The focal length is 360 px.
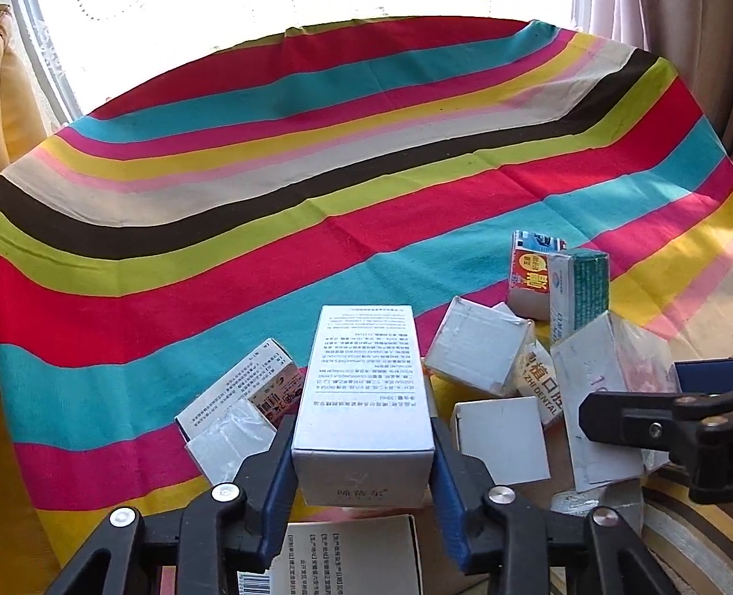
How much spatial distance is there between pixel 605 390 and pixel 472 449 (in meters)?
0.060

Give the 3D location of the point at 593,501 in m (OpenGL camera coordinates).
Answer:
(0.099, -0.085, -0.114)

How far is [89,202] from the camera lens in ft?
0.916

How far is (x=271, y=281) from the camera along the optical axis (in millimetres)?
268

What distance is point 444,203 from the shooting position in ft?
1.016

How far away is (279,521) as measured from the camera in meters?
0.076

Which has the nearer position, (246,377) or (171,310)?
(246,377)

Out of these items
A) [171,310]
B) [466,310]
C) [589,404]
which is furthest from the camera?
[171,310]

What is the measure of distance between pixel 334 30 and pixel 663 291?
53.3cm

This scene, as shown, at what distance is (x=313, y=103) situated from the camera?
465 millimetres

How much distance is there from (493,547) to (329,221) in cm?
28.2

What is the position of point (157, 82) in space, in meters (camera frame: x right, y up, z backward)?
(-0.291, 0.314, -0.381)

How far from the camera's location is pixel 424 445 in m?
0.097

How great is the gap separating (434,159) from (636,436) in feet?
1.118

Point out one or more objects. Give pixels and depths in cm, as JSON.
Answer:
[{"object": "tall white box", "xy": [362, 389], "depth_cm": 11.8}]

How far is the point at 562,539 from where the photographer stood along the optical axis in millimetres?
60

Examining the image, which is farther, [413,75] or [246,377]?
[413,75]

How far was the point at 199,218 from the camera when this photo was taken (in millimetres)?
330
